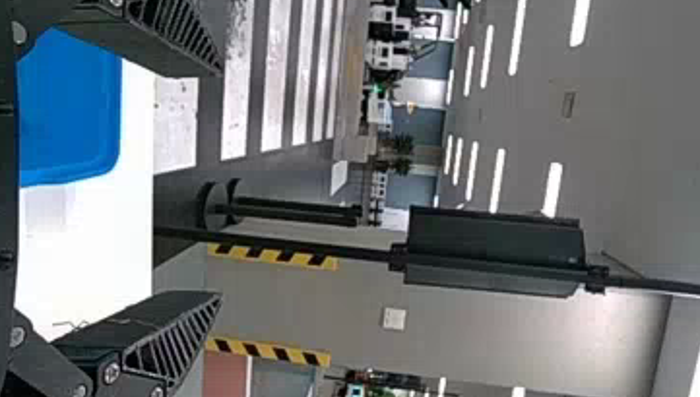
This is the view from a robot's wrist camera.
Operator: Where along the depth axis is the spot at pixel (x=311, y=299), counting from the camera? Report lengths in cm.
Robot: The camera is 253.8cm from the spot at pixel (x=311, y=299).
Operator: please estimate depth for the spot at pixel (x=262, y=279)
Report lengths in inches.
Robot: Depth: 100.7in.
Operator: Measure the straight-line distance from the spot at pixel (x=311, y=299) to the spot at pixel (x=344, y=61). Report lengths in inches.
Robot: 205.5in or so.
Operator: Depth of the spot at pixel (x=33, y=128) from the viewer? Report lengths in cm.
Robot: Maybe 40.0cm.
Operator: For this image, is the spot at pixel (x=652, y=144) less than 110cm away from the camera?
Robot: no
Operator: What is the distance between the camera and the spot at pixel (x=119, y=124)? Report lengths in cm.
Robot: Maybe 41.7cm.
